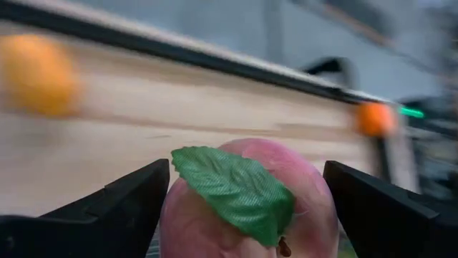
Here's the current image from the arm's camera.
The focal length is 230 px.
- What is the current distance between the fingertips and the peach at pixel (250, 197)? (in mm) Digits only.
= 36
